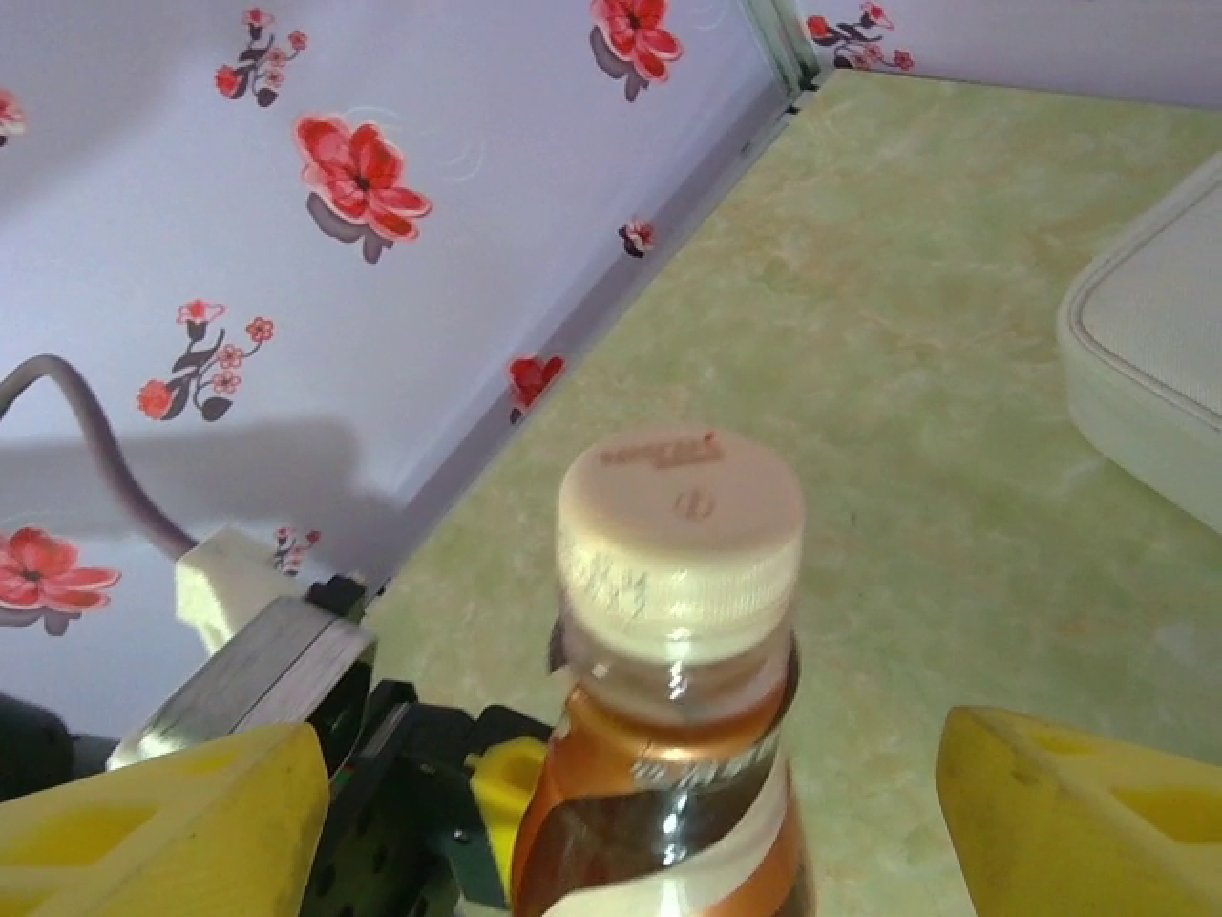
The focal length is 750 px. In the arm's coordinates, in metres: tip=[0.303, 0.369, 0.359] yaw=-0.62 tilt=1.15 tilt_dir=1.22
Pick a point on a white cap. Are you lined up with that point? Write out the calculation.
White cap: pixel (678, 526)
Where the gripper would land if lowered straight down: (660, 764)
Gap right in the picture ≈ 0.016 m
Gap up in the picture ≈ 0.020 m
Picture right, in the arm's axes = (cos(yaw), sin(yaw)) = (cos(-0.62), sin(-0.62)) = (0.814, -0.581)
Picture up, in the arm's axes = (-sin(yaw), cos(yaw)) = (0.581, 0.814)
Move = gap right · picture right + gap up · picture up = 0.016 · (0.814, -0.581) + 0.020 · (0.581, 0.814) = (0.025, 0.007) m
Goal = tip + move = (0.303, 0.369) + (0.025, 0.007) = (0.328, 0.376) m
Distance to move = √(0.025² + 0.007²) = 0.026 m
Lined up (within 0.02 m)? 0.026 ≥ 0.02, so no
